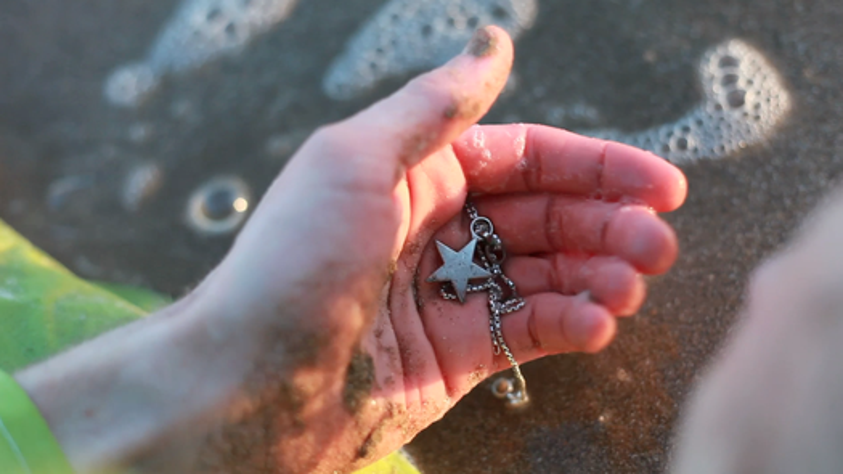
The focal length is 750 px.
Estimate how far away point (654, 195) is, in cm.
20.7
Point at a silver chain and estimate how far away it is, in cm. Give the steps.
Position in the image: (496, 302)
Endpoints: (472, 204), (516, 405)
Span in pixels = √((516 − 472)² + (405 − 204)²) = 206 px
Real span ≈ 6.2 cm
Depth = focal length × real span / span in pixels = 750 × 6.2 / 206 = 22.6 cm
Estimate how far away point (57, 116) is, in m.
0.320
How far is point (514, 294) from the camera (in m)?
0.222
